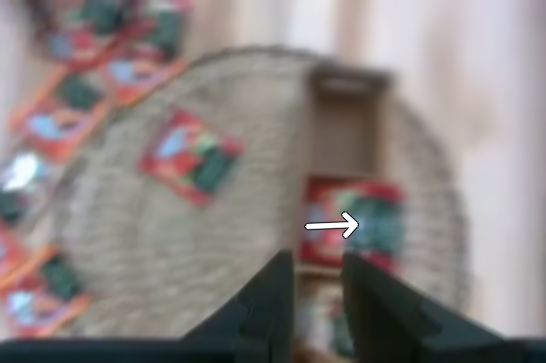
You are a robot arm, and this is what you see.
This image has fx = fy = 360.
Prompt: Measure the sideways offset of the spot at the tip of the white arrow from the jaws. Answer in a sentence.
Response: It's 45 mm right.

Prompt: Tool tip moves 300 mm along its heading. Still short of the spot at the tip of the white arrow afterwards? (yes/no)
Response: No

